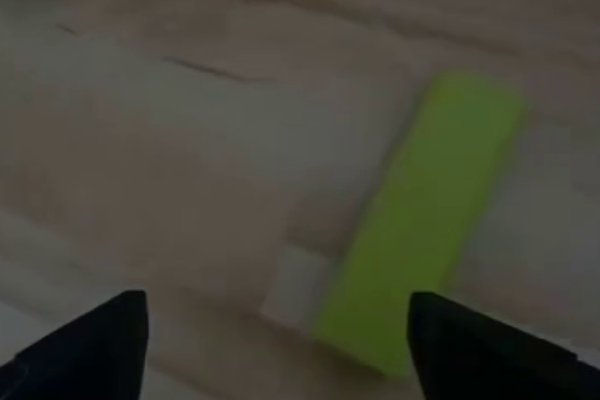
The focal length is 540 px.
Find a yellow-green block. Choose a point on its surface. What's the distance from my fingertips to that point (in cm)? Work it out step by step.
Where the fingertips would meet: pixel (283, 307), depth ≈ 10.9 cm
Yellow-green block: pixel (420, 217), depth ≈ 13.1 cm
Forward = object depth - fingertip depth = 13.1 - 10.9 = 2.2 cm
Right of the fingertips ≈ 3.6 cm
Down from the fingertips ≈ -1.8 cm
Total distance = √(forward² + right² + down²) = √(2.2² + 3.6² + (-1.8)²) = 4.6 cm
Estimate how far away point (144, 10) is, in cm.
16.4
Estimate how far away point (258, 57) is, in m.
0.16
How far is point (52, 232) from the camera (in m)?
0.16
